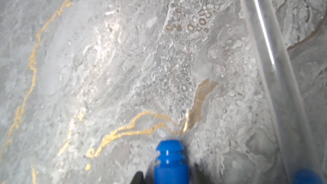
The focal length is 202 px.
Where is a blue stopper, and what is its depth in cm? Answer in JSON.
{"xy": [171, 174], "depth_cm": 9.0}
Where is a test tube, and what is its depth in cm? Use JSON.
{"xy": [264, 43], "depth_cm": 10.8}
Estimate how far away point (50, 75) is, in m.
0.11
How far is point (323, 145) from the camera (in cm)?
10.0
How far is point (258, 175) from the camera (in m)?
0.10
